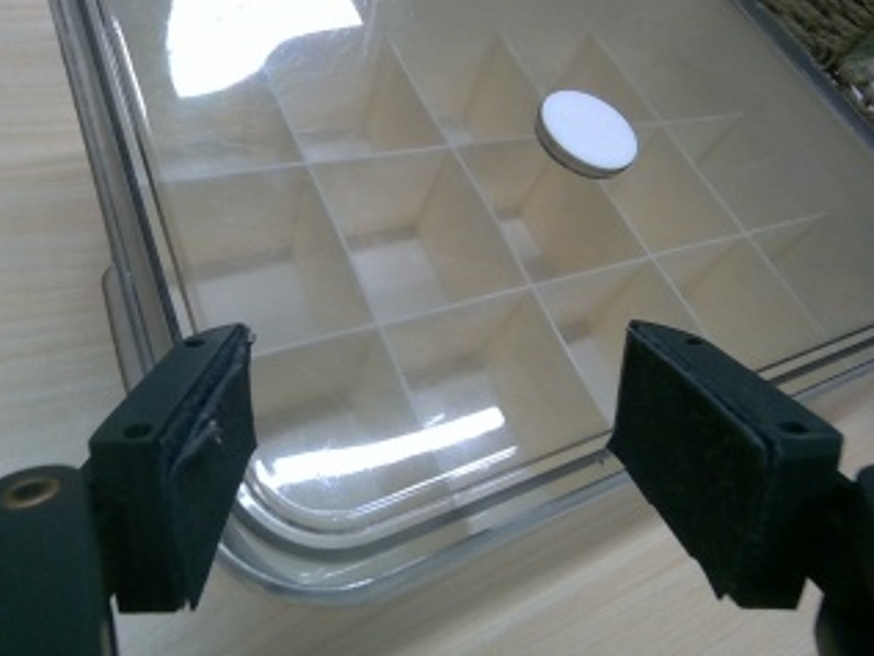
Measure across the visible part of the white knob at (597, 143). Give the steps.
Real size ≈ 3.5 cm
Edges: (542, 102), (628, 166)
Size in the image = √((628 − 542)² + (166 − 102)²) = 107 px
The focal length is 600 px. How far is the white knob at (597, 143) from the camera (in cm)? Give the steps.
Depth = focal length × real size ÷ size in the image = 600 × 3.5 ÷ 107 = 19.6 cm
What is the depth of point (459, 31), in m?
0.258
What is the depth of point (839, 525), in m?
0.064
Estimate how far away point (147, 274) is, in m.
0.127
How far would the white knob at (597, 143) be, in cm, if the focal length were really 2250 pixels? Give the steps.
Depth = focal length × real size ÷ size in the image = 2250 × 3.5 ÷ 107 = 73.6 cm
